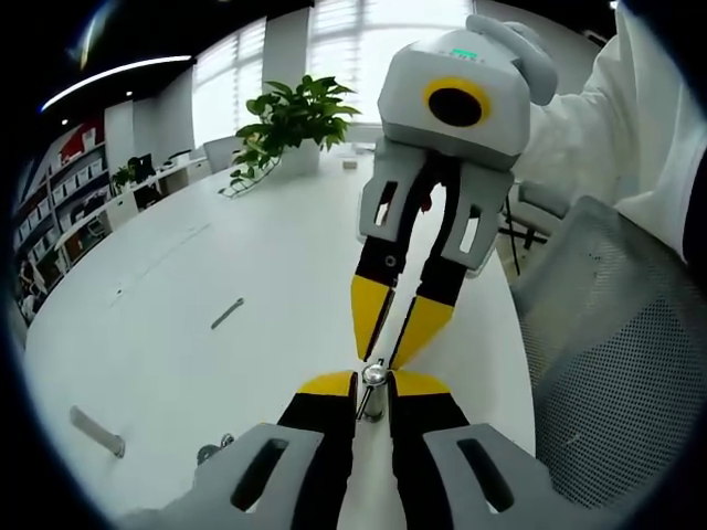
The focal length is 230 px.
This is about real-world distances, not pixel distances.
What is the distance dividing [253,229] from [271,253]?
110 mm

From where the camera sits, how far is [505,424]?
13.1cm

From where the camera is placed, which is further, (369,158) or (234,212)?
(369,158)

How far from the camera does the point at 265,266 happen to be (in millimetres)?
295

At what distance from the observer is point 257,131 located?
57.6 centimetres

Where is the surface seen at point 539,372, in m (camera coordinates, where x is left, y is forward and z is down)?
(-0.179, 0.179, 0.109)

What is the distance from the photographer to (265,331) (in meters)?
0.208

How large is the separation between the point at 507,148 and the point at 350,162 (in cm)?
80.0

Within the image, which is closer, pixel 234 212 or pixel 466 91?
pixel 466 91

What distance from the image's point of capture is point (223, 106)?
225.4cm

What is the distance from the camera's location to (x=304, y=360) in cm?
18.6

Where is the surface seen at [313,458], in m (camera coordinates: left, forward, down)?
(0.015, 0.045, 0.050)

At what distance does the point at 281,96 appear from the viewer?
564mm

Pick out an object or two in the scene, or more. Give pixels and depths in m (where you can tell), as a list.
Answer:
- metal pin (376, 389)
- potted plant (293, 110): 0.538 m

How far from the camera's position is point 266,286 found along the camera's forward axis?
263mm

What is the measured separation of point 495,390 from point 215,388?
0.786ft

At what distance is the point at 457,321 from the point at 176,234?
561 mm

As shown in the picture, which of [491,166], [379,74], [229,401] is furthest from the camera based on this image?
[379,74]
